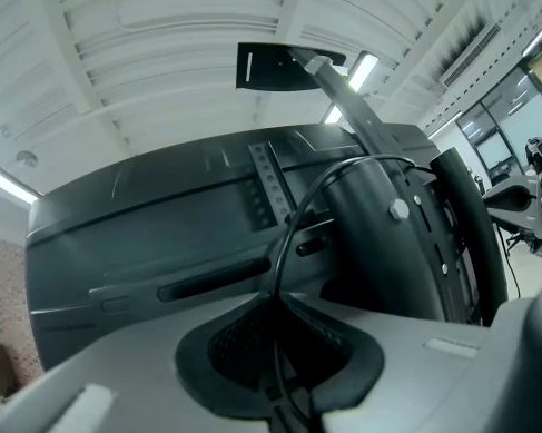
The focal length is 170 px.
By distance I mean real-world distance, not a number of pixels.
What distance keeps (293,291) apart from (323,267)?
1.20 inches

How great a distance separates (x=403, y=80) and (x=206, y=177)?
2.67 meters

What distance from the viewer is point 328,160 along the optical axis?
10.85 inches

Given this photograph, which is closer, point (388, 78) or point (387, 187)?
point (387, 187)

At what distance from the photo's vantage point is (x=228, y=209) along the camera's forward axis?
214 millimetres

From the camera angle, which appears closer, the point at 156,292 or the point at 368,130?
the point at 156,292

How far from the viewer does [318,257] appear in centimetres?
13.1

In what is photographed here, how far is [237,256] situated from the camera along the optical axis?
0.12 m

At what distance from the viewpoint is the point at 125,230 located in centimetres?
18.2

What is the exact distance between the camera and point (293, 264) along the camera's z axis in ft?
0.42

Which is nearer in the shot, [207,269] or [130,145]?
[207,269]

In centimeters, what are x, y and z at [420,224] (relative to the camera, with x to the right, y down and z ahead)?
(16.8, 1.0, 15.3)

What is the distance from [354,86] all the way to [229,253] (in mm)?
1693

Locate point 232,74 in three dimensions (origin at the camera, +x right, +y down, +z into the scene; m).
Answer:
(-0.327, -1.189, 1.124)

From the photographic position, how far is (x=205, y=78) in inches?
42.49

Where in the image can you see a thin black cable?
(298, 209)

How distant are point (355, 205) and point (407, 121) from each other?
169.60 inches

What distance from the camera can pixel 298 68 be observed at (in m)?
0.30
